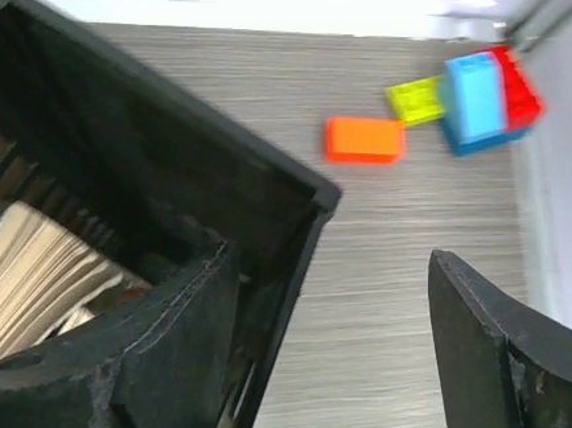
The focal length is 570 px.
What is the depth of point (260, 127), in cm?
41.3
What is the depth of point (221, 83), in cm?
41.4
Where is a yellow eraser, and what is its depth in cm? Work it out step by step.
Location: (414, 99)
Edge pixels: (392, 108), (436, 97)
Size in pixels = √((436 - 392)² + (108 - 97)²) = 45 px
Real size ≈ 3.5 cm
Distance from the camera = focal length · real size / size in pixels = 570 · 3.5 / 45 = 44.3 cm
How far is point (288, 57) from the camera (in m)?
0.430
